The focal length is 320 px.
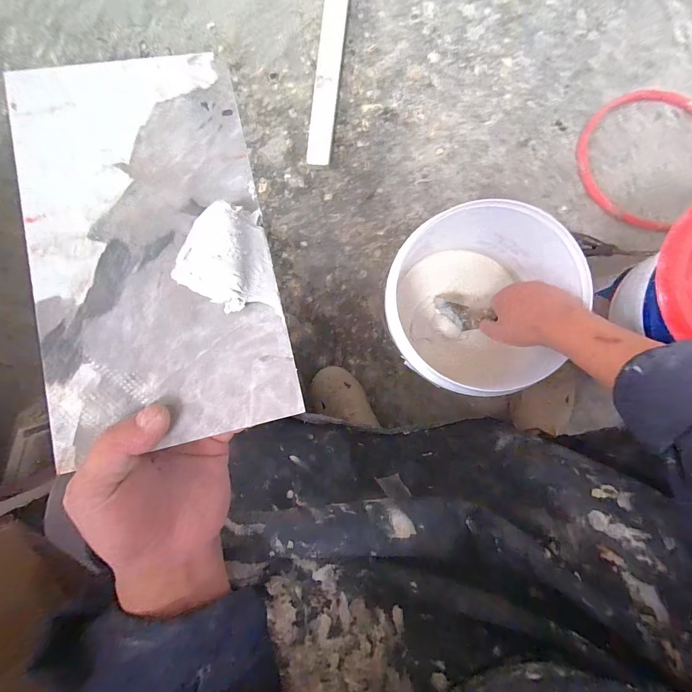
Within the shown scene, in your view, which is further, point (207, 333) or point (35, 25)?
point (35, 25)

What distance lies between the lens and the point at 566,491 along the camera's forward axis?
0.386 m

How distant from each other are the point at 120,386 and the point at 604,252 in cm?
80.6

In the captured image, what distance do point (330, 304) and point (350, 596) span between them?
1.744 ft

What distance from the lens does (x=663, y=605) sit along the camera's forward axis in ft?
0.953

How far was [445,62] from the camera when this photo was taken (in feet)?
2.402

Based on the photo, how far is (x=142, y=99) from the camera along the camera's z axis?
0.761 feet

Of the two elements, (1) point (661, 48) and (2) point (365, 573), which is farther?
(1) point (661, 48)

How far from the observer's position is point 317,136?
28.58 inches

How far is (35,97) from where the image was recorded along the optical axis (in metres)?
0.221

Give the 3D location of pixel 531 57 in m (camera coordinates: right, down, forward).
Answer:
(0.399, -0.619, 0.717)

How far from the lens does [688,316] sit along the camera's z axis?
1.351ft

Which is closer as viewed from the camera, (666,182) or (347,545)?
(347,545)

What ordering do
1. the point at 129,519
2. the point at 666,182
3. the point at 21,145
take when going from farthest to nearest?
the point at 666,182 → the point at 21,145 → the point at 129,519

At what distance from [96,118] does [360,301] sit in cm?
53.0

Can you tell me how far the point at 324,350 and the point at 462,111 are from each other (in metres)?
0.602

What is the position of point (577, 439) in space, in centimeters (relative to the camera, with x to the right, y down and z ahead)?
(36.1, 14.6, 50.7)

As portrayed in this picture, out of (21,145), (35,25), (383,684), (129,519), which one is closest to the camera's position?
(129,519)

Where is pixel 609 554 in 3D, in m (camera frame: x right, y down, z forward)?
(0.268, 0.213, 0.328)

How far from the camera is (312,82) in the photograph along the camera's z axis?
733mm

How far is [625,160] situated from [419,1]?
0.568 metres

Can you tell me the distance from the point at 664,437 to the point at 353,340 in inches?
20.07

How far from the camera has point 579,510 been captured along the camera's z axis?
362 millimetres
